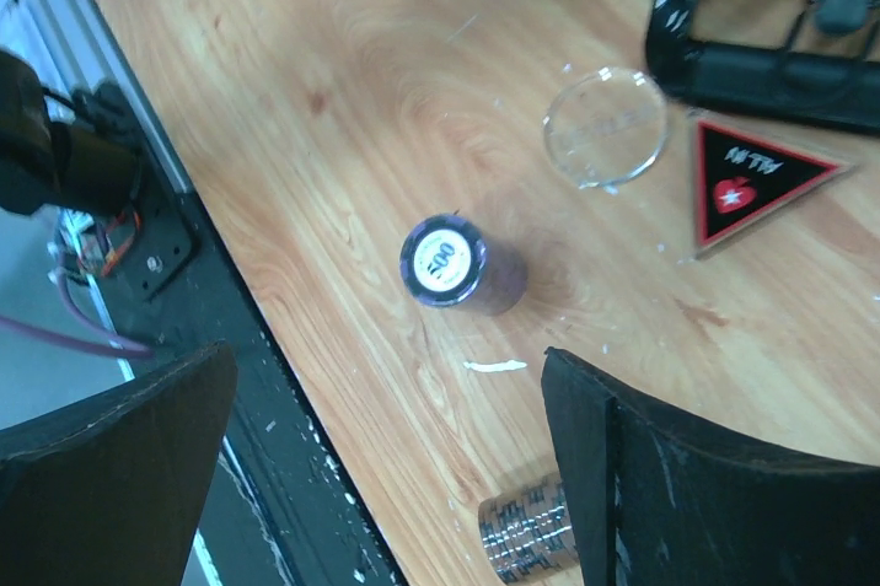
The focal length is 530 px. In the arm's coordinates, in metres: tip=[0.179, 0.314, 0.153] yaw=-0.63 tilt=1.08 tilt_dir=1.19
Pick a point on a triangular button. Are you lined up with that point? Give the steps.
Triangular button: at (755, 172)
Spot straight below the gripper: (515, 362)
Gap right in the picture: about 0.113 m
Gap up in the picture: about 0.080 m
Picture right, in the arm's axes = (cos(yaw), sin(yaw)) = (cos(-0.63), sin(-0.63)) = (0.808, -0.589)
Picture up, in the arm's axes = (-sin(yaw), cos(yaw)) = (0.589, 0.808)
Move = gap right * picture right + gap up * picture up = 0.113 * (0.808, -0.589) + 0.080 * (0.589, 0.808) = (0.138, -0.002) m
Goal = tip + move = (0.179, 0.314) + (0.138, -0.002) = (0.317, 0.312) m
Distance to move = sqrt(0.138^2 + (-0.002)^2) = 0.138 m
Lined up (within 0.02 m)? 0.138 >= 0.02, so no
